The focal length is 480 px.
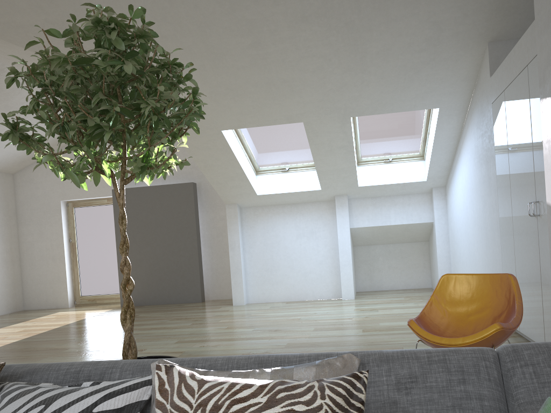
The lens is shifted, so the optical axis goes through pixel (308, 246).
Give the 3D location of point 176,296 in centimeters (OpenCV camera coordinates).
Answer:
(-247, 94, 895)

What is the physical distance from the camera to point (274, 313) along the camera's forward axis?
6.93 meters

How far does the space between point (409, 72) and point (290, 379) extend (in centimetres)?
455

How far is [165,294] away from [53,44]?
17.1ft

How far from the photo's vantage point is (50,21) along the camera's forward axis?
4.36 m

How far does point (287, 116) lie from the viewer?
19.0 feet

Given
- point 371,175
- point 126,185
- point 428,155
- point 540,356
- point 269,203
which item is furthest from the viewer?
point 126,185

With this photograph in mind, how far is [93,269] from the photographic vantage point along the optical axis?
31.9 feet

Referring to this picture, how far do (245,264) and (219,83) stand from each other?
367 centimetres

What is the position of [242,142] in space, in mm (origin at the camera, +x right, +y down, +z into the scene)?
(-953, -1509, 6934)

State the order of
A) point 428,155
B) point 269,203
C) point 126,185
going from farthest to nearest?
point 126,185 > point 269,203 > point 428,155

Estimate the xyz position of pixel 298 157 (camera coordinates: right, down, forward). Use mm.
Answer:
(-159, -1374, 7427)

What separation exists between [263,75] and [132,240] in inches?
203

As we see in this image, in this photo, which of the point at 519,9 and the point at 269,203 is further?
the point at 269,203

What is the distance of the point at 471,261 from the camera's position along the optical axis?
20.0 ft

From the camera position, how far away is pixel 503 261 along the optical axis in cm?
469

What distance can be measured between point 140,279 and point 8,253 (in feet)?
9.14

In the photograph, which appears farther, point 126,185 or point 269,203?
point 126,185

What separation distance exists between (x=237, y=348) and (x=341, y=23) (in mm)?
3276

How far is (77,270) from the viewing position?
9.74 metres

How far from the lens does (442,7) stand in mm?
4302

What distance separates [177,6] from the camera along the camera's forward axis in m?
4.23

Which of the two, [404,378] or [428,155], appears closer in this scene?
[404,378]
